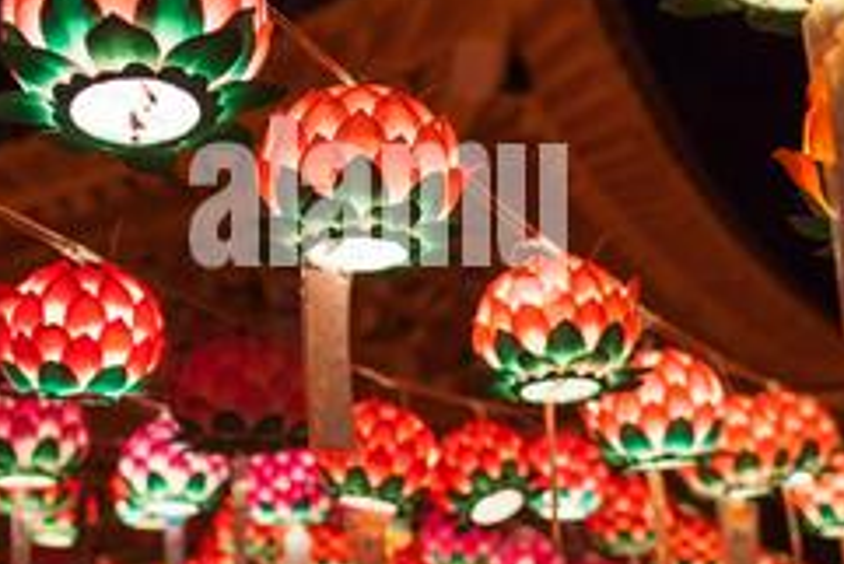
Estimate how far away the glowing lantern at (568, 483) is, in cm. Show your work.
Edge pixels: (568, 430), (568, 523)
Actual size ≈ 30.0 cm
Size in the image = 523 − 430 = 93 px
Focal length ≈ 1380 px
Depth = focal length × actual size ÷ size in the image = 1380 × 30.0 ÷ 93 = 445.2 cm
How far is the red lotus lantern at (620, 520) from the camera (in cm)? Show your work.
Edge pixels: (624, 475), (624, 558)
Actual size ≈ 31.0 cm
Size in the image = 558 − 475 = 83 px
Depth = focal length × actual size ÷ size in the image = 1380 × 31.0 ÷ 83 = 515.4 cm
